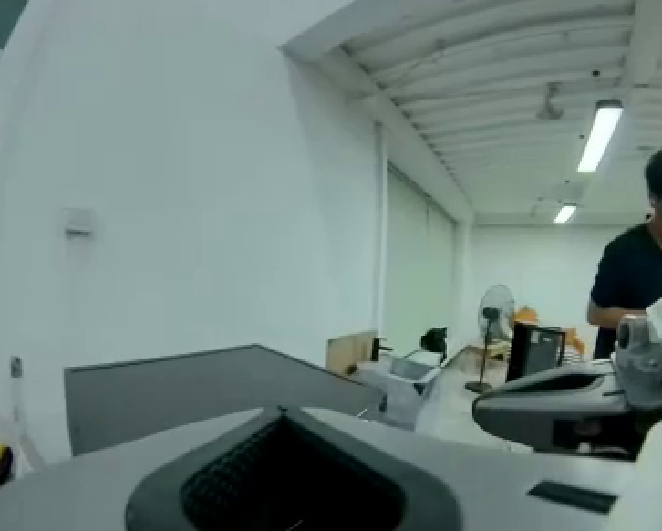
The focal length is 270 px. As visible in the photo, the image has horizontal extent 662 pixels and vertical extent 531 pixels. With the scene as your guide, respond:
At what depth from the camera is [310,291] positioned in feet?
5.140

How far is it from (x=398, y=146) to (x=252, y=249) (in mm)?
2027

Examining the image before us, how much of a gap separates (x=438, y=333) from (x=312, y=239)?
131.38 inches

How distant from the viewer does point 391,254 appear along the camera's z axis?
9.281ft

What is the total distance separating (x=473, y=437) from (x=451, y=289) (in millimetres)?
3269

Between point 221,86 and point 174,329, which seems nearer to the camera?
point 174,329

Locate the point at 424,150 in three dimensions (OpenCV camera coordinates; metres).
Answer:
(1.045, -1.253, 2.924)

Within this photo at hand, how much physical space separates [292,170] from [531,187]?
13.561 feet

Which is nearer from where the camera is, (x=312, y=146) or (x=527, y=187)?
(x=312, y=146)

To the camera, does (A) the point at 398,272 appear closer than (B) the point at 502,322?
Yes

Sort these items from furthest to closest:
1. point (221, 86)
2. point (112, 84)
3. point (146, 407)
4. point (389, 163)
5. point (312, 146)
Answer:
point (389, 163)
point (312, 146)
point (221, 86)
point (112, 84)
point (146, 407)

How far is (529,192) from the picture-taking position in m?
4.030

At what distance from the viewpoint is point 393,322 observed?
296.4 cm

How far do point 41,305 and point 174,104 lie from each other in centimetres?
86.2

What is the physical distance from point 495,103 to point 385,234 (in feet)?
5.010

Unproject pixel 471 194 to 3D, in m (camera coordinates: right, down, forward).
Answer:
(2.416, -1.203, 4.544)

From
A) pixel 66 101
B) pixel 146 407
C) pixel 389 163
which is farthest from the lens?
pixel 389 163

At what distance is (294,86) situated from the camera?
1.420 m

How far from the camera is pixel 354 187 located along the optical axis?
1.949 meters

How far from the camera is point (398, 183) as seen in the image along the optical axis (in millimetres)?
3014

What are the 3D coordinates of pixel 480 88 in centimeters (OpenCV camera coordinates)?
(124.7, -140.5, 194.6)

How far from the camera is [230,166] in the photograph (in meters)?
1.099

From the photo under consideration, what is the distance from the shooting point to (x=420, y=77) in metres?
1.916
